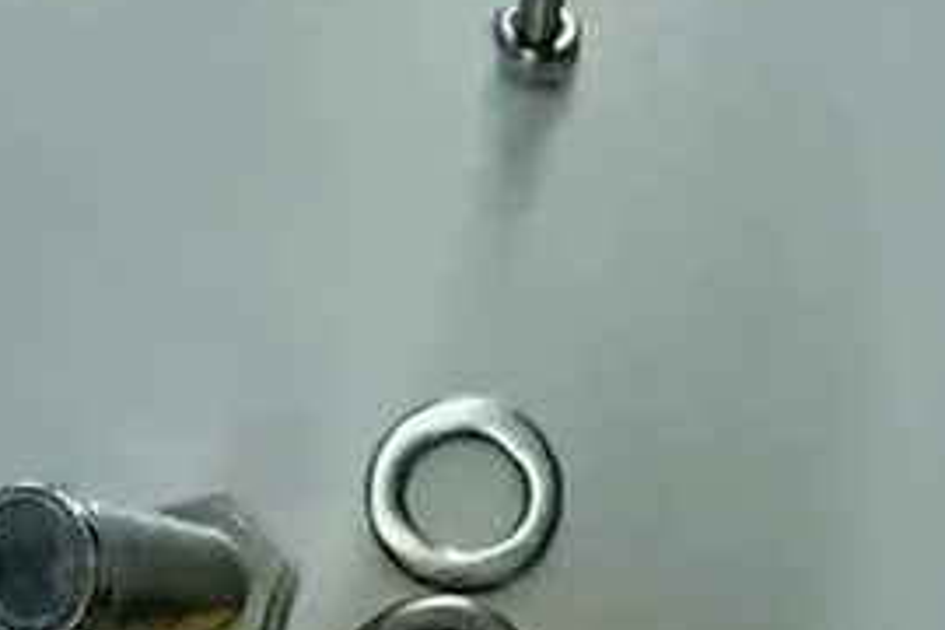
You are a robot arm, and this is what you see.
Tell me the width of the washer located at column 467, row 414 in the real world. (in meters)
around 0.037 meters
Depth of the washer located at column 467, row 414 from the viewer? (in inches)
around 5.6 inches
